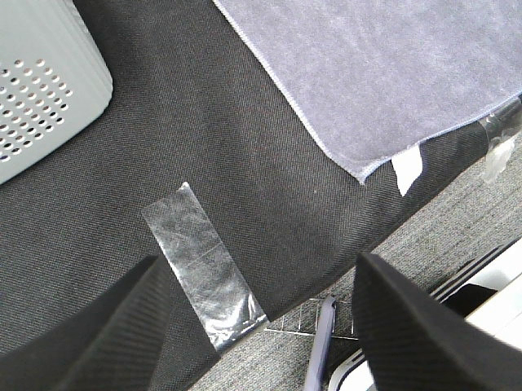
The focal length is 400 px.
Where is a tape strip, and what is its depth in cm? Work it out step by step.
Position in the image: (229, 311)
Edges: (162, 199), (243, 337)
Apparent size = √((243 - 162)² + (337 - 199)²) = 160 px
Physical size ≈ 13.0 cm
Distance = focal length × physical size / apparent size = 400 × 13.0 / 160 = 32.5 cm
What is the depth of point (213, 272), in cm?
32.2
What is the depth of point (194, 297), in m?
0.316
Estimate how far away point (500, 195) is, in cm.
102.7
